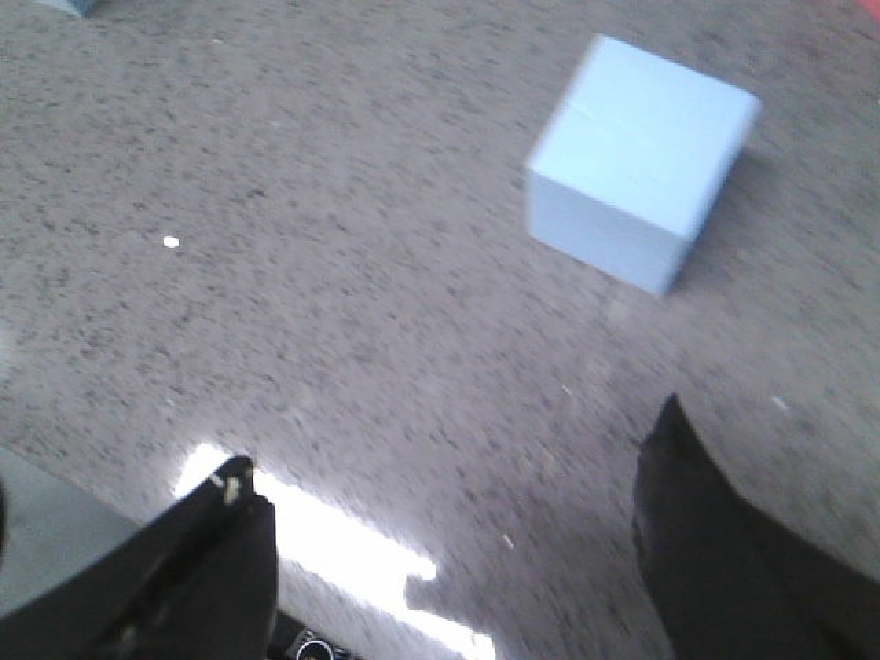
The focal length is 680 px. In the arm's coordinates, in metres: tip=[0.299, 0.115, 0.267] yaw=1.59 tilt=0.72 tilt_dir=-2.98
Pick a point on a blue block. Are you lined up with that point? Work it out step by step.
Blue block: pixel (634, 154)
Going straight down, the gripper lands at: (502, 537)
Offset right in the picture ≈ 0.055 m
Offset up in the picture ≈ 0.127 m
Picture right, in the arm's axes = (cos(yaw), sin(yaw)) = (cos(1.59), sin(1.59)) = (-0.019, 1.000)
Picture up, in the arm's axes = (-sin(yaw), cos(yaw)) = (-1.000, -0.019)
Move = offset right * picture right + offset up * picture up = 0.055 * (-0.019, 1.000) + 0.127 * (-1.000, -0.019) = (-0.128, 0.053) m
Goal = tip + move = (0.299, 0.115) + (-0.128, 0.053) = (0.171, 0.168) m
Length of the move = sqrt((-0.128)^2 + 0.053^2) = 0.139 m
Lined up (within 0.02 m)? 0.139 >= 0.02, so no
